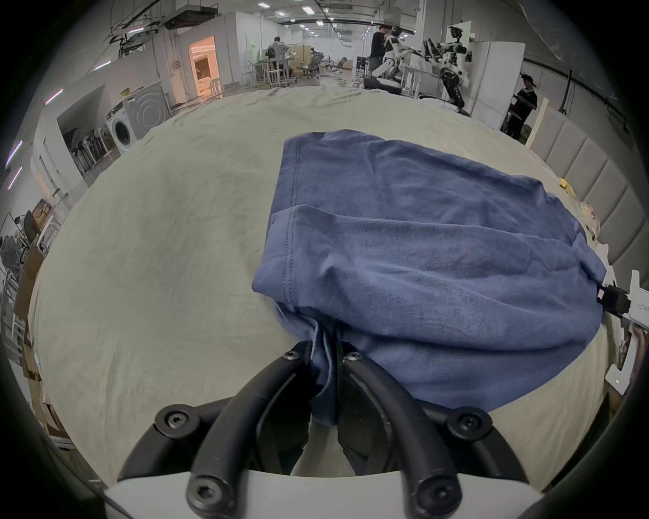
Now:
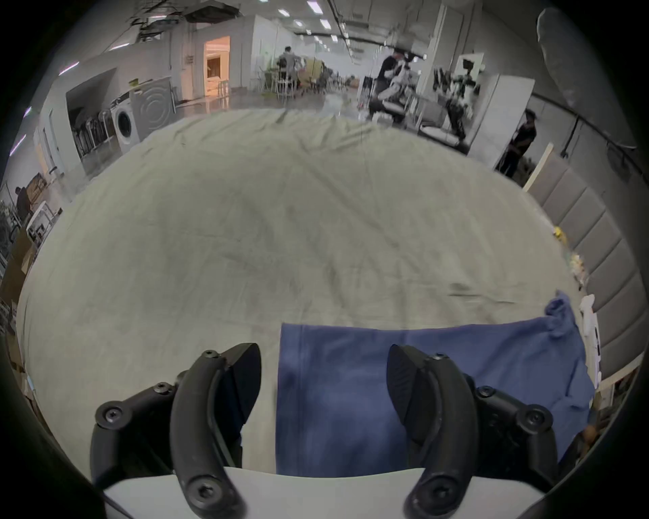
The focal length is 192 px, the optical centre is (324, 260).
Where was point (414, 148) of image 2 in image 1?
[404, 104]
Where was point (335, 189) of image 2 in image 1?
[322, 127]
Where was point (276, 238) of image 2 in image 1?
[266, 158]
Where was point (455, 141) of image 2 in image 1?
[454, 108]
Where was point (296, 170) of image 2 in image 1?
[287, 120]
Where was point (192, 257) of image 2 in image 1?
[191, 184]
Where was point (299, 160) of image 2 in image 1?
[290, 115]
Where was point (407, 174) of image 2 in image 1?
[394, 117]
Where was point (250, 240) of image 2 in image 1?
[243, 163]
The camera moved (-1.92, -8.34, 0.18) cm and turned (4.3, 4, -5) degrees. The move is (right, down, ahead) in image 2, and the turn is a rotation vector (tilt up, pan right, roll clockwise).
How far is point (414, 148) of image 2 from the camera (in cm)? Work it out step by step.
Match in image 1: (404, 104)
Lens distortion: too large to triangulate
Depth ≈ 47.0 cm
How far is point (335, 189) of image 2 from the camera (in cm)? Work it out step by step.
Match in image 1: (322, 127)
Lens distortion: too large to triangulate
Depth ≈ 26.1 cm
